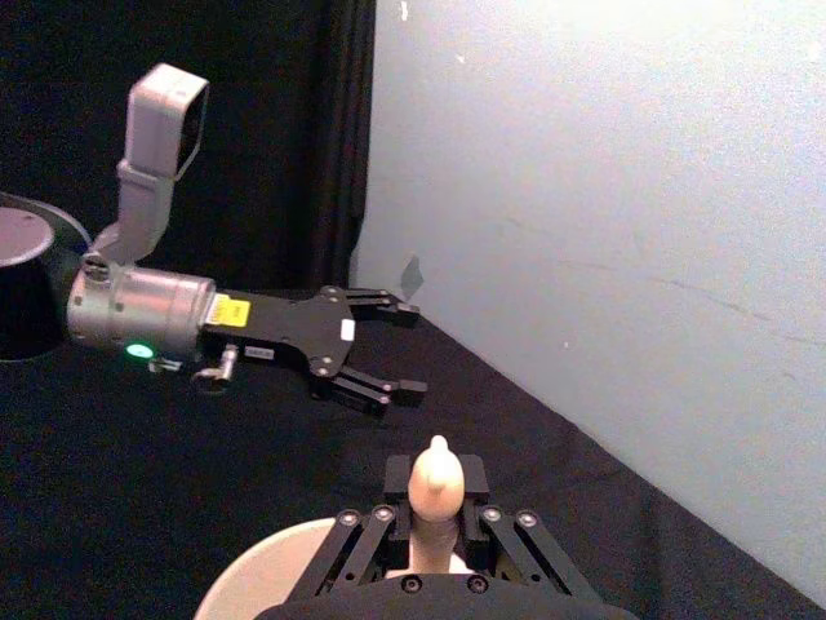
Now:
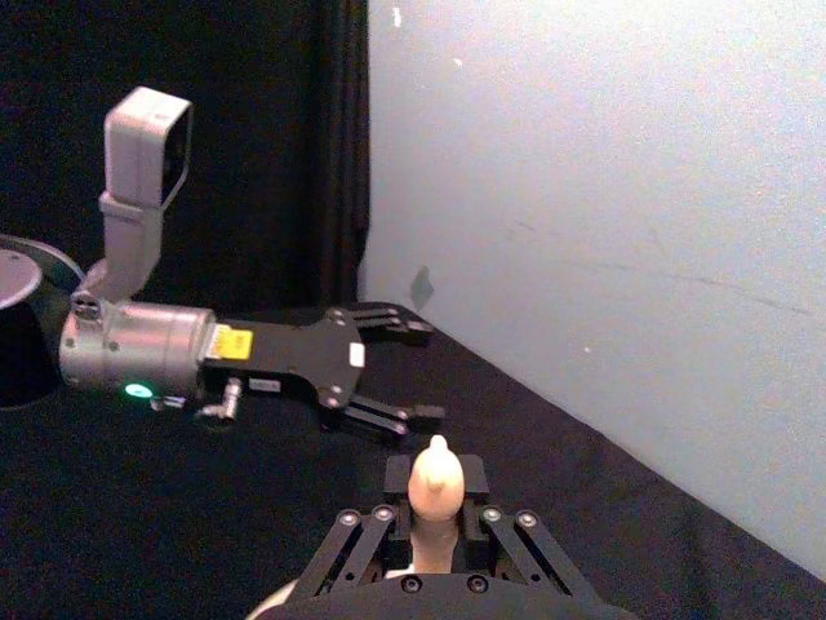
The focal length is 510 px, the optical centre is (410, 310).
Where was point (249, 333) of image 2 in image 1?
[247, 304]
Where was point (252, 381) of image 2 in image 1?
[247, 348]
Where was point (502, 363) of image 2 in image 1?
[485, 354]
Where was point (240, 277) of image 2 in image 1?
[234, 255]
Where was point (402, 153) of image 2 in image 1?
[400, 144]
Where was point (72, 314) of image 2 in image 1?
[82, 274]
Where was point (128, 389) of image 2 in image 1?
[130, 349]
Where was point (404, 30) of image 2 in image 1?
[410, 23]
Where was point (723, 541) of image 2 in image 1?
[678, 527]
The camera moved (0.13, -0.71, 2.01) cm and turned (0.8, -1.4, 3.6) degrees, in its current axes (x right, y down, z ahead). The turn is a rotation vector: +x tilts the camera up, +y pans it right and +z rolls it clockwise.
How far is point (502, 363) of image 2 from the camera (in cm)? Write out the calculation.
Match in image 1: (485, 354)
Lens distortion: small
Corrected for the turn = (485, 354) rotated by (-0.8, 1.4, -3.6) degrees = (501, 356)
Parallax in y = 356 - 363 = -7 px, too small to triangulate
Estimated depth ≈ 65.3 cm
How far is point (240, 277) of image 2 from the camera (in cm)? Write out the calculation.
Match in image 1: (234, 255)
Lens distortion: small
Corrected for the turn = (234, 255) rotated by (-0.8, 1.4, -3.6) degrees = (245, 273)
Parallax in x = 245 - 240 = 5 px, too small to triangulate
Estimated depth ≈ 93.5 cm
